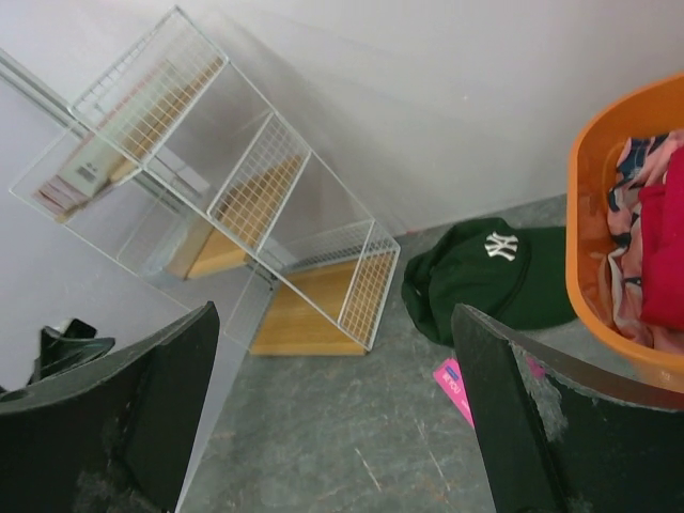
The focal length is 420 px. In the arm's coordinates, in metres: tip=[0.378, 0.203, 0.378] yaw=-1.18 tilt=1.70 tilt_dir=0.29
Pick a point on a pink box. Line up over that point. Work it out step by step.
Pink box: at (447, 374)
Going straight down, the gripper lands: below the image
Gap right in the image ~ -0.084 m
Gap up in the image ~ 0.180 m
Image right, in the arm's axes = (cos(yaw), sin(yaw)) = (cos(-1.18), sin(-1.18)) = (0.381, -0.925)
Image up, in the arm's axes = (-sin(yaw), cos(yaw)) = (0.925, 0.381)
Move = gap right * image right + gap up * image up = -0.084 * (0.381, -0.925) + 0.180 * (0.925, 0.381) = (0.134, 0.146) m
New position = tip + move = (0.378, 0.203) + (0.134, 0.146) = (0.512, 0.349) m
Length of the move = sqrt(0.134**2 + 0.146**2) = 0.198 m
Lined up before moving (within 0.02 m)? 0.198 >= 0.02, so no
